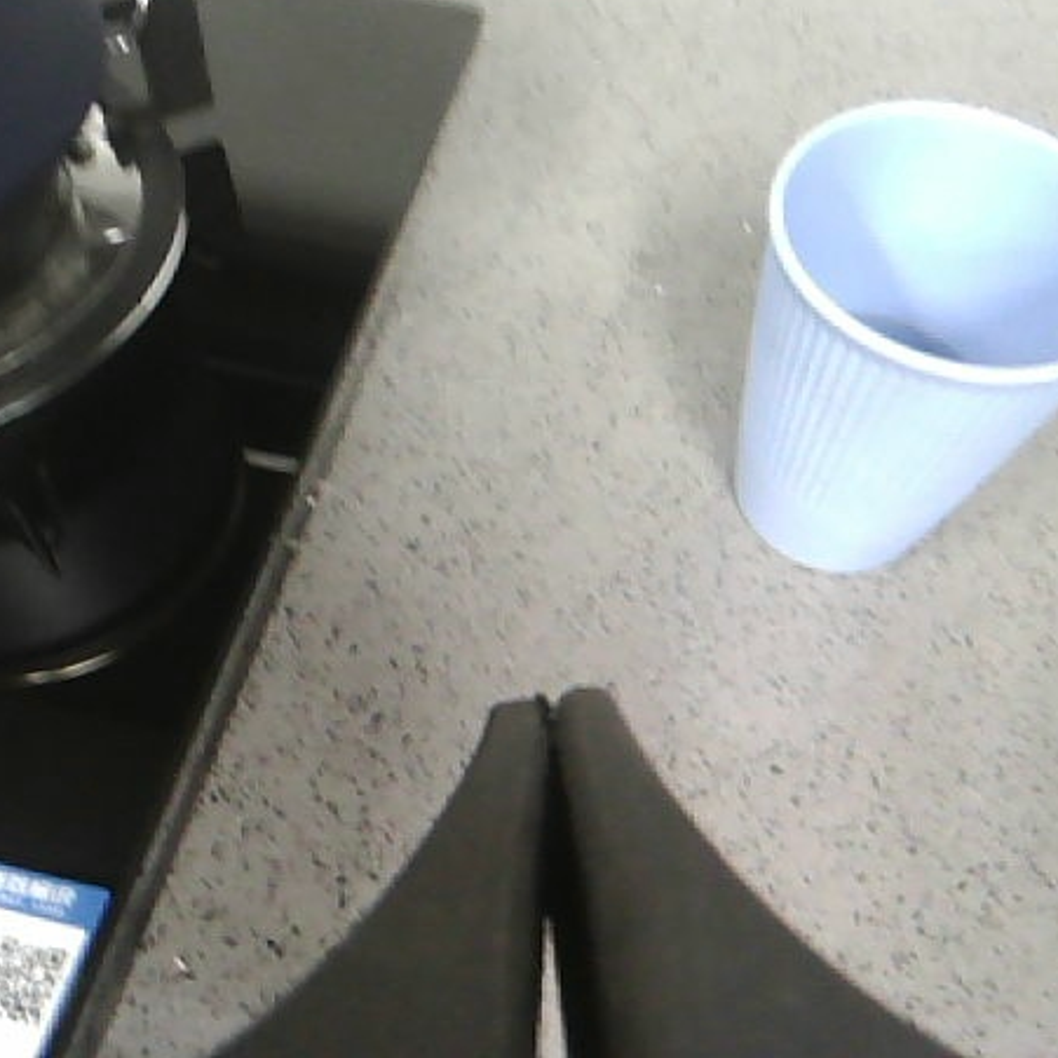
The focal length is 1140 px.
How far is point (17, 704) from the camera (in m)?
0.28
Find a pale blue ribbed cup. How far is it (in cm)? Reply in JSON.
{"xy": [958, 266], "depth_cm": 29.5}
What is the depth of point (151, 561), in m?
0.31
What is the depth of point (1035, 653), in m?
0.32
